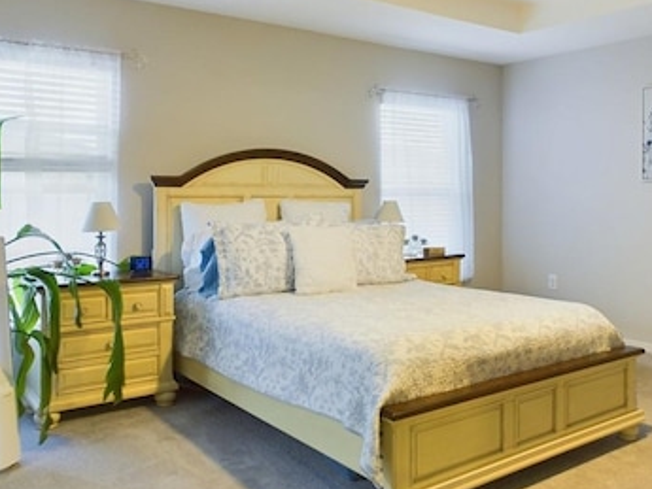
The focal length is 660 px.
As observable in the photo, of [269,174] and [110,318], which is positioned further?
[269,174]

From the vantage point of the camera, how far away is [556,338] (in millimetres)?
2994

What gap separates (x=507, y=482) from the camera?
2809 mm

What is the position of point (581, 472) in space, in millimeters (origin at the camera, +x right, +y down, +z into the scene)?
(1105, 992, 2895)

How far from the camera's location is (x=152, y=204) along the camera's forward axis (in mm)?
4213

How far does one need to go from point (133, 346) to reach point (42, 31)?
6.22 ft

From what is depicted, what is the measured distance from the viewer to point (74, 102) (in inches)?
153

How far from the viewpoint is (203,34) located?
14.4ft

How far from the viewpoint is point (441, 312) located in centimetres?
314

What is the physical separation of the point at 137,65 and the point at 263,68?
0.94 meters

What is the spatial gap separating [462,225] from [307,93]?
1921 millimetres

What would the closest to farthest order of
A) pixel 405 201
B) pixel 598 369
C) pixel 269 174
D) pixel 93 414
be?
pixel 598 369
pixel 93 414
pixel 269 174
pixel 405 201

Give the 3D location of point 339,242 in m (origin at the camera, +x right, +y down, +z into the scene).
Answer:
(0.07, -0.01, 3.87)

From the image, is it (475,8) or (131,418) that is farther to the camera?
(475,8)

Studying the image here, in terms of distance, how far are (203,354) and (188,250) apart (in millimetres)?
737

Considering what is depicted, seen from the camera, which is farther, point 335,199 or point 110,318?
point 335,199

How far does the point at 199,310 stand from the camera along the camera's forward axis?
3.69 m

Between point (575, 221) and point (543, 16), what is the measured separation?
1.74 meters

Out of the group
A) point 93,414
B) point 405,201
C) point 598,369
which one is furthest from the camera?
point 405,201

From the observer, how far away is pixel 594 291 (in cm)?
550

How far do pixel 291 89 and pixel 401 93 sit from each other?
1067 millimetres

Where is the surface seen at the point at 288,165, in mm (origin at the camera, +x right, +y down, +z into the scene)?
(-274, -569, 4719)

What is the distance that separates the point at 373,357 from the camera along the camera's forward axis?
2.48 m
